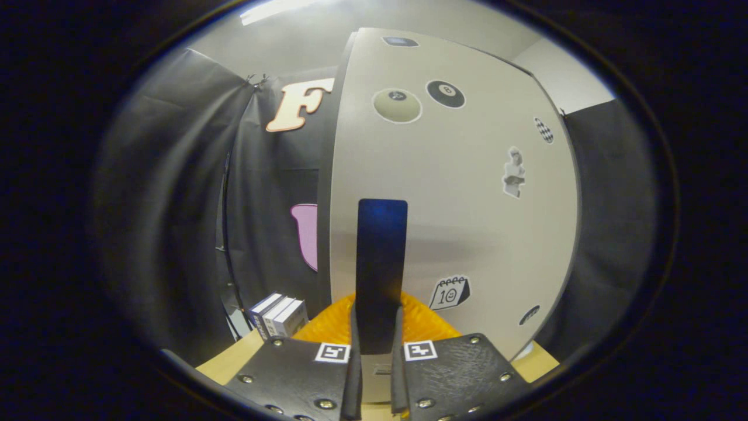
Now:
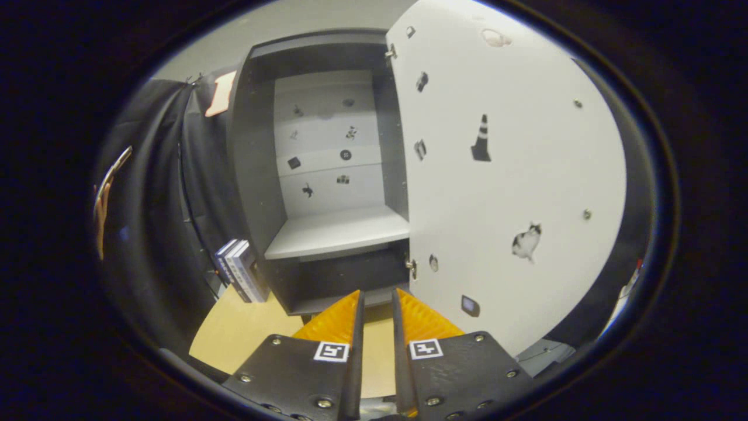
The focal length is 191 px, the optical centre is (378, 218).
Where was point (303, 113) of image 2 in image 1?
hidden
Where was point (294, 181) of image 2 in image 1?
hidden
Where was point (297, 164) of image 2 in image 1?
hidden
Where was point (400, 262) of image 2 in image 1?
hidden
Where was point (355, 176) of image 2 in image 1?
hidden
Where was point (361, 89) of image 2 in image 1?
hidden
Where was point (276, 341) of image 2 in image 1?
on the gripper
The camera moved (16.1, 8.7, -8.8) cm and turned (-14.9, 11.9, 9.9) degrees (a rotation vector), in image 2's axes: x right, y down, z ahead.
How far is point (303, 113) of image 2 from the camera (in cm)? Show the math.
In image 1: hidden, so can't triangulate
Estimated depth ~ 51.5 cm
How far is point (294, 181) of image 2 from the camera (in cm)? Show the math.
In image 1: hidden, so can't triangulate
Estimated depth ~ 58.8 cm
